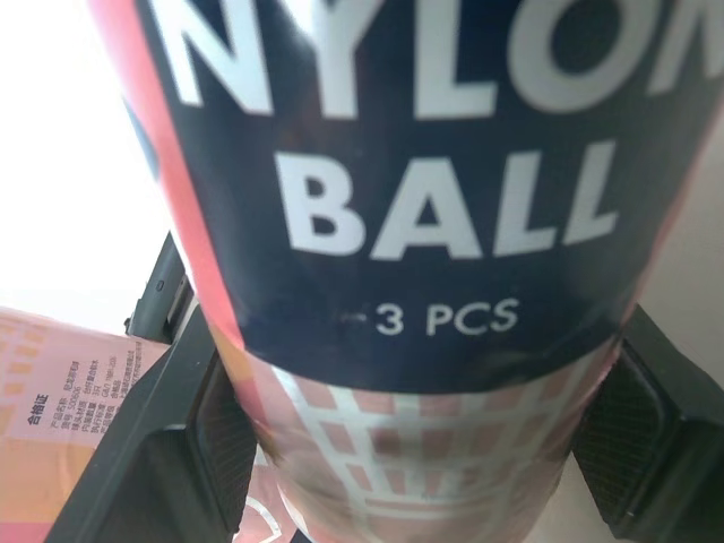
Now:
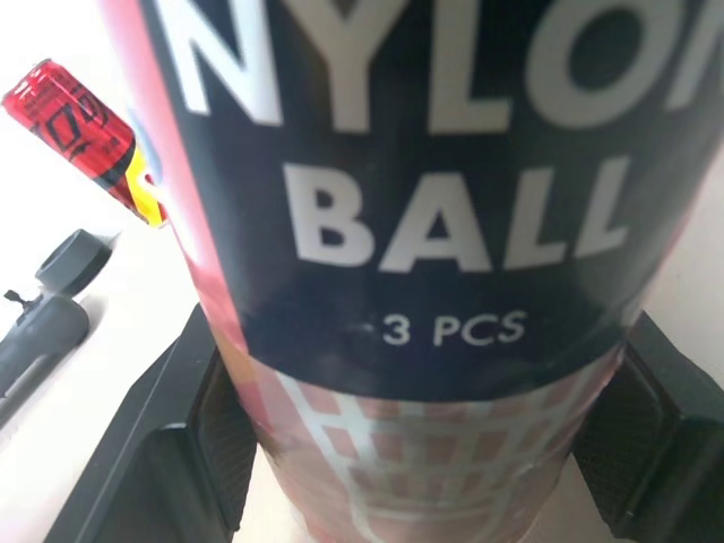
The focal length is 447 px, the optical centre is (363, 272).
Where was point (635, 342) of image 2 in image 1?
on the gripper
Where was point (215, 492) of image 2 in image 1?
on the gripper
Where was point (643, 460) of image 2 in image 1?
on the gripper
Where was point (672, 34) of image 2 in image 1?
moved
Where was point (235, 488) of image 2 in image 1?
on the gripper
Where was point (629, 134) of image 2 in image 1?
moved
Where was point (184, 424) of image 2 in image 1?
on the gripper
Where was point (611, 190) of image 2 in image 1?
moved
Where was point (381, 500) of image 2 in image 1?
moved
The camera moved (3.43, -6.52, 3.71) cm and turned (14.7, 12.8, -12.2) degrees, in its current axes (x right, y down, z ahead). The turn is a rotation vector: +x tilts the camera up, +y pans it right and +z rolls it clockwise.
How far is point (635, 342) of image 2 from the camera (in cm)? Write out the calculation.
In image 1: it moves with the camera, so can't triangulate
Depth ≈ 6.3 cm
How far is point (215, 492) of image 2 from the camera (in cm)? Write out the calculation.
In image 1: it moves with the camera, so can't triangulate
Depth ≈ 6.1 cm
